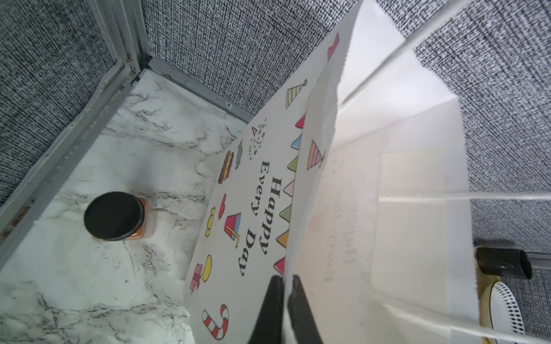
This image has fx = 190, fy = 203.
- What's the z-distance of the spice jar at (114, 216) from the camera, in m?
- 0.179 m
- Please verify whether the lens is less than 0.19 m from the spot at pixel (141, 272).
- no
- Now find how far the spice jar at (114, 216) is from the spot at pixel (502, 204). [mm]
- 735 mm
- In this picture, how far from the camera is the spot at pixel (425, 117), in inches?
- 5.3 in
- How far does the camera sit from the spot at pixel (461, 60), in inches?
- 9.7 in
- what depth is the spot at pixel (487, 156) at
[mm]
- 357 mm
